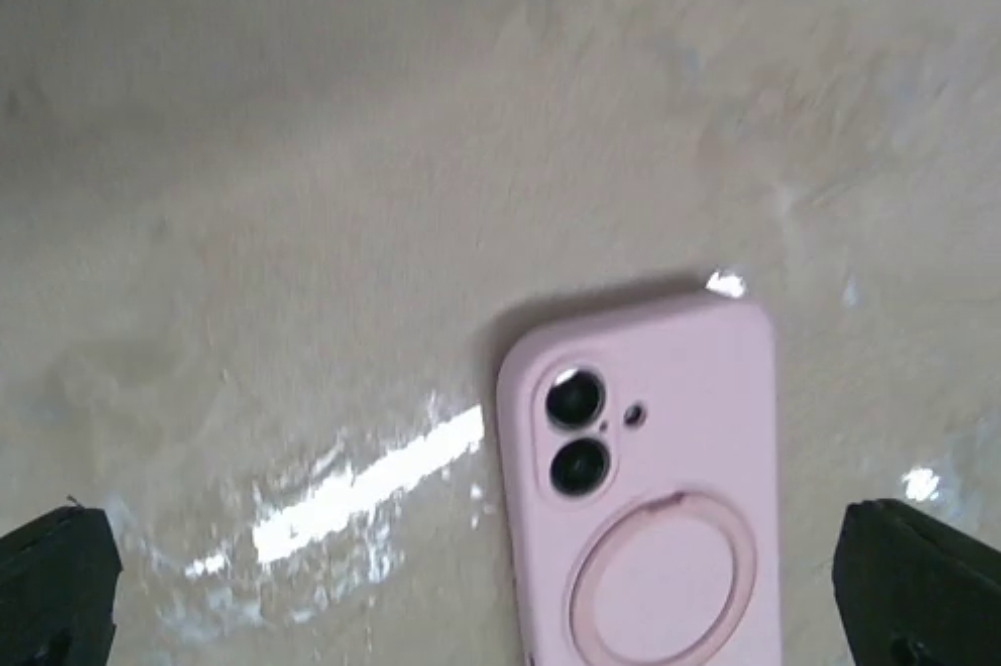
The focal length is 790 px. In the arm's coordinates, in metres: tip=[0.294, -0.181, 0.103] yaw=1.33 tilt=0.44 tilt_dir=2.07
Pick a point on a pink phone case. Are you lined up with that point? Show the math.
Pink phone case: at (646, 576)
Where the gripper would land: (344, 358)
Offset right in the image ≈ 0.077 m
Offset up in the image ≈ -0.065 m
Image right, in the arm's axes = (cos(yaw), sin(yaw)) = (cos(1.33), sin(1.33)) = (0.238, 0.971)
Image up, in the arm's axes = (-sin(yaw), cos(yaw)) = (-0.971, 0.238)
Move = offset right × image right + offset up × image up = 0.077 × (0.238, 0.971) + (-0.065) × (-0.971, 0.238) = (0.081, 0.059) m
New position = tip + move = (0.294, -0.181) + (0.081, 0.059) = (0.375, -0.122) m
Distance to move = √(0.081² + 0.059²) = 0.100 m
Lined up (within 0.02 m)? 0.100 ≥ 0.02, so no
